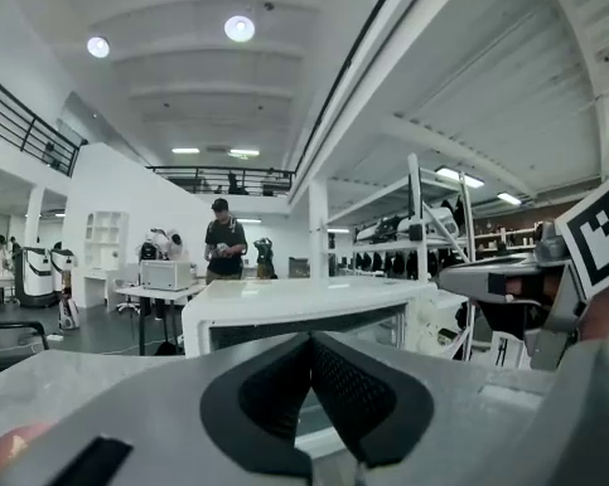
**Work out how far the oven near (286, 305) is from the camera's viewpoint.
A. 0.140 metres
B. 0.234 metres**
B

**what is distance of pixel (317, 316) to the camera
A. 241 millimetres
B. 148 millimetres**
A

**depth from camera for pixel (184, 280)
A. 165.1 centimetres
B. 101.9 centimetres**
A

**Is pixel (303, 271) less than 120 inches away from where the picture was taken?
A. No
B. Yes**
A

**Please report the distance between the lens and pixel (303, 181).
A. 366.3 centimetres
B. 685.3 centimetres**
A

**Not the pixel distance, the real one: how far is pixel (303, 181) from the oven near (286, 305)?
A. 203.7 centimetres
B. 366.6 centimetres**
B

